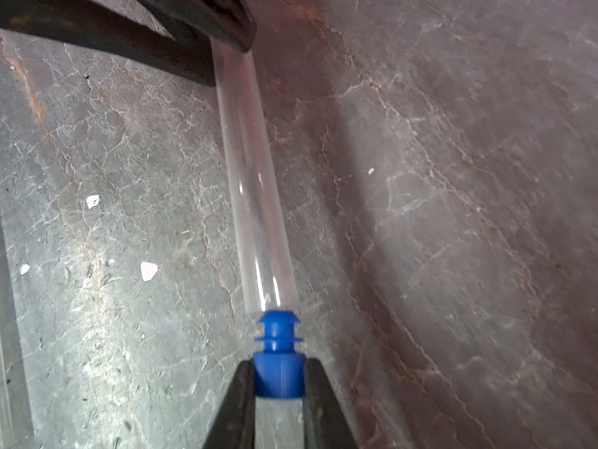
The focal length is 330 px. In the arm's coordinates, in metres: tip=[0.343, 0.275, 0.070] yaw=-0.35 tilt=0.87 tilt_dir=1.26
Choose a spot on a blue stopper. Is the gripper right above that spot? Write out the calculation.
Blue stopper: at (277, 351)
Where the gripper would land: (277, 384)
Gap right in the image ≈ 0.000 m
Gap up in the image ≈ 0.008 m
Image right, in the arm's axes = (cos(yaw), sin(yaw)) = (cos(-0.35), sin(-0.35)) = (0.939, -0.343)
Image up, in the arm's axes = (-sin(yaw), cos(yaw)) = (0.343, 0.939)
Move = gap right * image right + gap up * image up = 0.000 * (0.939, -0.343) + 0.008 * (0.343, 0.939) = (0.003, 0.008) m
New position = tip + move = (0.343, 0.275) + (0.003, 0.008) = (0.346, 0.283) m
Length of the move = sqrt(0.003^2 + 0.008^2) = 0.009 m
Lined up (within 0.02 m)? 0.009 < 0.02, so yes
